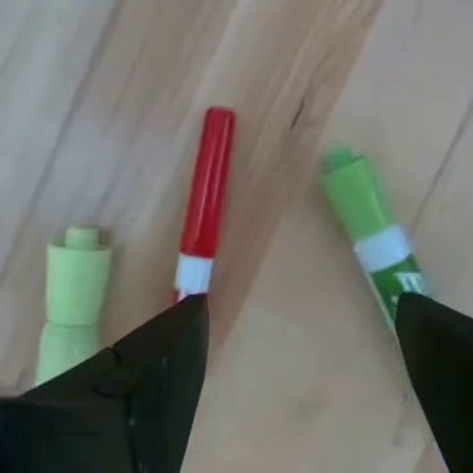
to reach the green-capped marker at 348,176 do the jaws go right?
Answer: Yes
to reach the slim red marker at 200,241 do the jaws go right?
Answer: No
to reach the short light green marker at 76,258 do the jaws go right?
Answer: No
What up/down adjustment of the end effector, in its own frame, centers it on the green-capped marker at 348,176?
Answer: Up: 2.9 centimetres
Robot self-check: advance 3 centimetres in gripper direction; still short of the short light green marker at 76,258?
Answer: No
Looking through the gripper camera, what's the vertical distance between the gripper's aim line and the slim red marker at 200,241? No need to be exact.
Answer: Up: 1 centimetre
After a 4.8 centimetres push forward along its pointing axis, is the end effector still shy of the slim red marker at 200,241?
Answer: No
